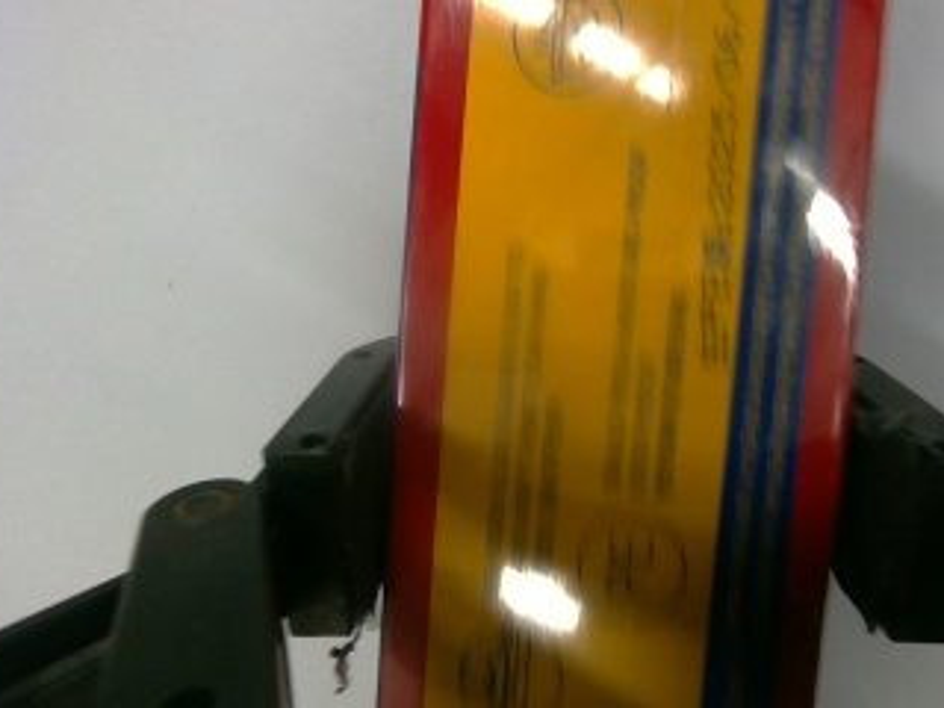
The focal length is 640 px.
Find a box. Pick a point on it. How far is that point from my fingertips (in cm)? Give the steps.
Where the fingertips would meet: at (583, 391), depth ≈ 11.2 cm
Box: at (644, 148), depth ≈ 7.1 cm
Ahead = object depth - fingertip depth = 7.1 - 11.2 = -4.1 cm
Right of the fingertips ≈ 0.4 cm
Down from the fingertips ≈ -2.9 cm
Total distance = √(ahead² + right² + down²) = √((-4.1)² + 0.4² + (-2.9)²) = 5.0 cm
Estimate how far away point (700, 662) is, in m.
0.073
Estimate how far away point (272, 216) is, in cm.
13.7
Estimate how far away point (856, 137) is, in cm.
7.1
